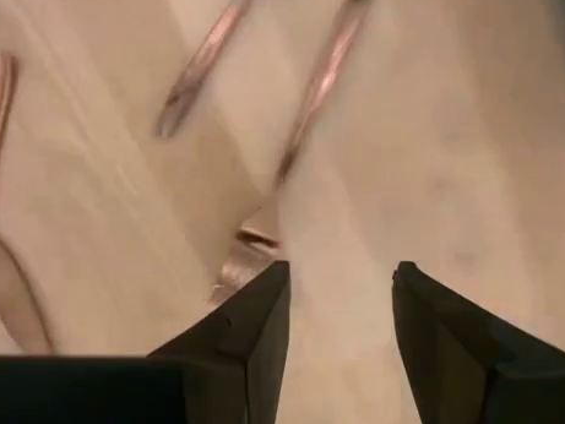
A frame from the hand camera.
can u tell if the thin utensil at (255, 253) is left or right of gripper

left

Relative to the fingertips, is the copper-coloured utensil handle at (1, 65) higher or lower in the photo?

higher

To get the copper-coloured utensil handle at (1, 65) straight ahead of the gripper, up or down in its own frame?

up

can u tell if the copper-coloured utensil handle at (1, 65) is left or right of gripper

left

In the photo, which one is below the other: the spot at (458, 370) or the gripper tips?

the spot at (458, 370)

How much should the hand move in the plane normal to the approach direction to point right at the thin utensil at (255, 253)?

left by 4.1 centimeters; down by 5.2 centimeters

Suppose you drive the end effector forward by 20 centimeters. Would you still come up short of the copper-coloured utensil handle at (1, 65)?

no

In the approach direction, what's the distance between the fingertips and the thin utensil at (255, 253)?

11.5 centimeters

